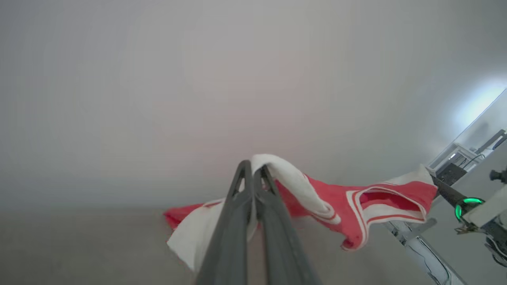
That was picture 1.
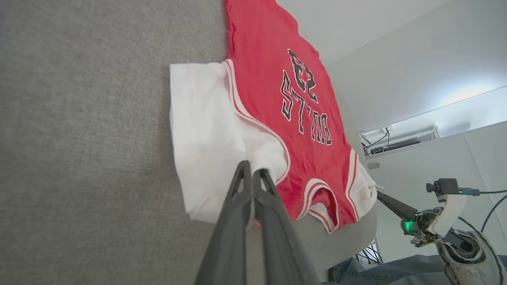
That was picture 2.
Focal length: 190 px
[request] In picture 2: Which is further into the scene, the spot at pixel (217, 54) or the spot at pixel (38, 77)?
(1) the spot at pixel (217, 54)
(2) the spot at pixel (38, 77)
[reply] 1
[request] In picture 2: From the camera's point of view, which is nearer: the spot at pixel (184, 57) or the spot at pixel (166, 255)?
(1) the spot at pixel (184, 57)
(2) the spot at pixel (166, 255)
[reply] 2
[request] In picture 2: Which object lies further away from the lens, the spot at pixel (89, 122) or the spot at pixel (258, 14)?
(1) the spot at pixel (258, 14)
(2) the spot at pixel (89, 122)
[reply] 1
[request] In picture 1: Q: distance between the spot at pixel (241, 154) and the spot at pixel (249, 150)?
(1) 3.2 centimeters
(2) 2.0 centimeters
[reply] 2
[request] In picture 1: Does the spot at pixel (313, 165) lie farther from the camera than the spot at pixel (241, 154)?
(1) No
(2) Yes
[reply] 2
